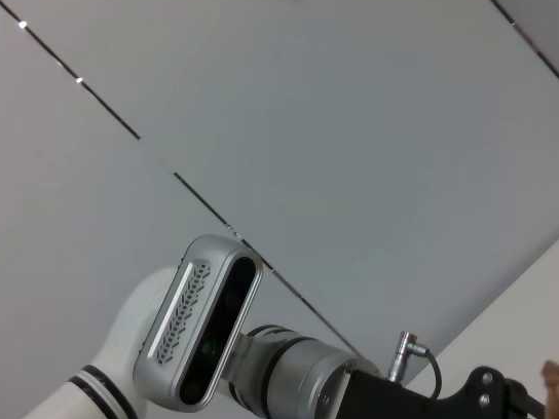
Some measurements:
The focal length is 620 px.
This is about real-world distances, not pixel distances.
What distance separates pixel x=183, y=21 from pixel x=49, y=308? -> Around 35.1cm
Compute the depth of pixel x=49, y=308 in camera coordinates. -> Around 70.5cm
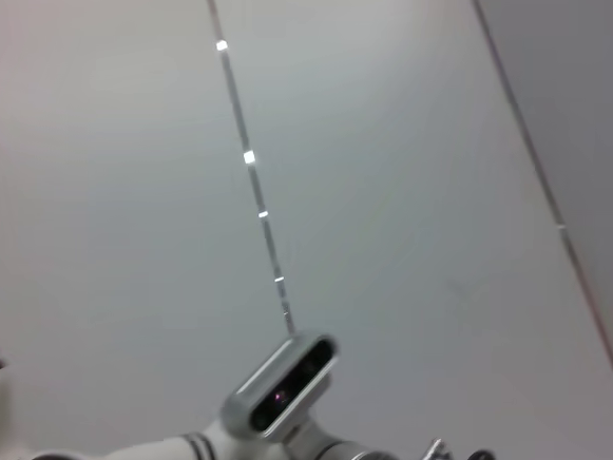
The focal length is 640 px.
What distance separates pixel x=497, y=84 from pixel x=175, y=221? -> Around 51.6cm
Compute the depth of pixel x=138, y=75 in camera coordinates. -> Around 91.3cm
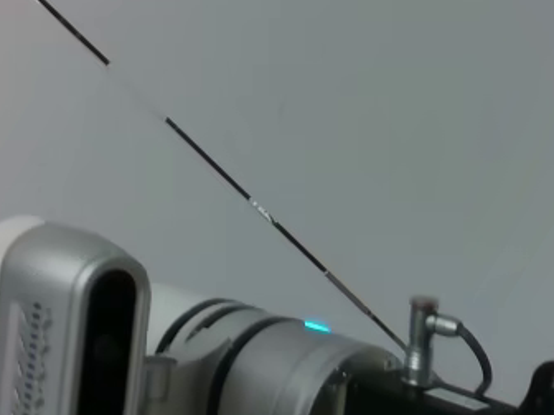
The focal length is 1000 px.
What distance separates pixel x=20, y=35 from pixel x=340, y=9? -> Around 21.6cm
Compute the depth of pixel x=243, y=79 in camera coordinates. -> Around 70.0cm
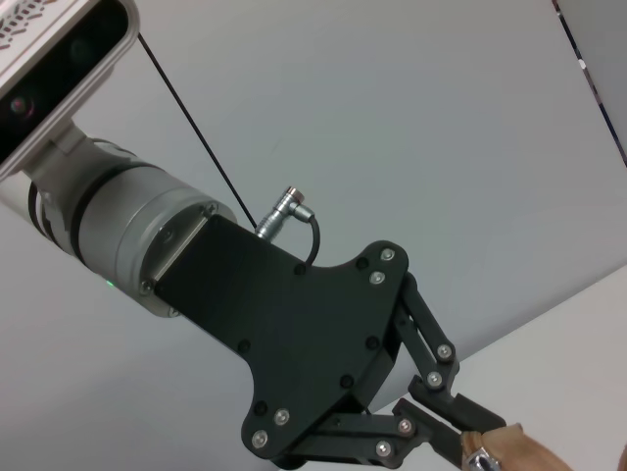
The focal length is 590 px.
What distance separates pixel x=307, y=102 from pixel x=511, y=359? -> Around 35.1cm
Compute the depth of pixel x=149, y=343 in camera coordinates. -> Around 65.0cm
